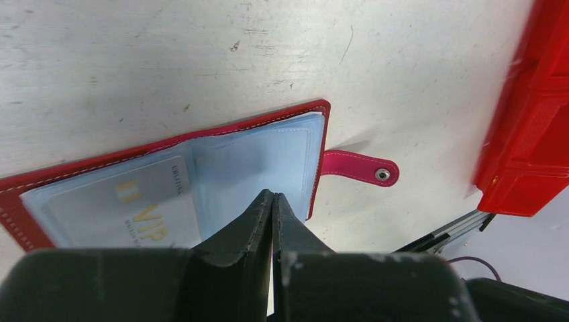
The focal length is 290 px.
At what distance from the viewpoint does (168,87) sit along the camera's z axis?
0.390 feet

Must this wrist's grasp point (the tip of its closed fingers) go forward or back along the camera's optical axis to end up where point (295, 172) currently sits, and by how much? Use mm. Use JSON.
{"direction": "forward", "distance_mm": 34}

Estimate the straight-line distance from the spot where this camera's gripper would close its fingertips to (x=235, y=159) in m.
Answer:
0.028

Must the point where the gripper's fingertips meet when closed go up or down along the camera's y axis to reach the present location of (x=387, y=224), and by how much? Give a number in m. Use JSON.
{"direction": "down", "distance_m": 0.055}

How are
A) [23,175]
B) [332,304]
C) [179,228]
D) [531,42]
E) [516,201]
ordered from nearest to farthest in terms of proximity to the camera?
[332,304] → [23,175] → [179,228] → [531,42] → [516,201]

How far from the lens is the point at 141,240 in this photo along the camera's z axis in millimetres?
148

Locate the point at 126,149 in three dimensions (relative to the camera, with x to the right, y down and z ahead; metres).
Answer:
(-0.068, -0.007, 0.125)

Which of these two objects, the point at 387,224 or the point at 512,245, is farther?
the point at 512,245

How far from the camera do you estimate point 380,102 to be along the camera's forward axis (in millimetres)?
200

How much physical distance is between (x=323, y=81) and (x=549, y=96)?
236 millimetres

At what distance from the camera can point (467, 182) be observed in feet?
1.385

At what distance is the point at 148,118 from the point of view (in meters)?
0.122

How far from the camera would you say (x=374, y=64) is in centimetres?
17.5

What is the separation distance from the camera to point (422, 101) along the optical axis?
0.227 meters

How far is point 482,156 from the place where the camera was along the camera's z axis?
1.276 ft

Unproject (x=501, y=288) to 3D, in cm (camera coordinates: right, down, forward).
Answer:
(9.5, 5.4, 12.5)

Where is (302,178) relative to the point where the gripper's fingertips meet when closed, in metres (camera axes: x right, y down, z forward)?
(0.018, -0.008, 0.041)

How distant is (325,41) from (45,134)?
0.127 metres

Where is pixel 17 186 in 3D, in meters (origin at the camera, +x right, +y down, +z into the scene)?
(-0.100, 0.008, 0.109)

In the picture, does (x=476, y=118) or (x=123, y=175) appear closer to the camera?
(x=123, y=175)

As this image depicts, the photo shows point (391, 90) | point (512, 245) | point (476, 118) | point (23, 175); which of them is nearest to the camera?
point (23, 175)

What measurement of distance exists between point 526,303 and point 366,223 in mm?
197

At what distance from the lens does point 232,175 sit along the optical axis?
0.522ft

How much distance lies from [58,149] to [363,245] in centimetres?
32.0

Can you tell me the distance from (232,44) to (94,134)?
0.219 ft

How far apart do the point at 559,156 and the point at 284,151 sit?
0.352 metres

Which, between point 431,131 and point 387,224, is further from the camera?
point 387,224
